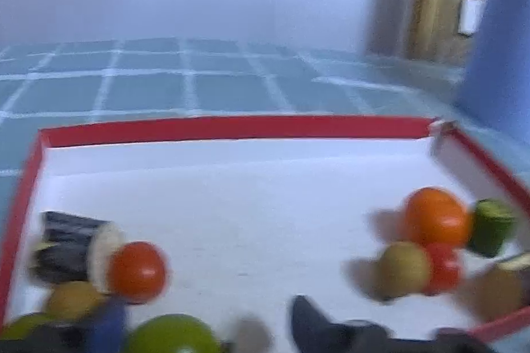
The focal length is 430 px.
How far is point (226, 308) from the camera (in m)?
0.19
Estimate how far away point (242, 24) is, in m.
1.04
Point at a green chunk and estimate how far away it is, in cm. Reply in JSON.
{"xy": [494, 218], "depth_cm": 21.5}
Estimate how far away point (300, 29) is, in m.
1.03
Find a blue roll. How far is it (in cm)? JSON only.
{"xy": [513, 89], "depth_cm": 39.2}
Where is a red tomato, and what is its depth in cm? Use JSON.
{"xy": [136, 267], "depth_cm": 18.1}
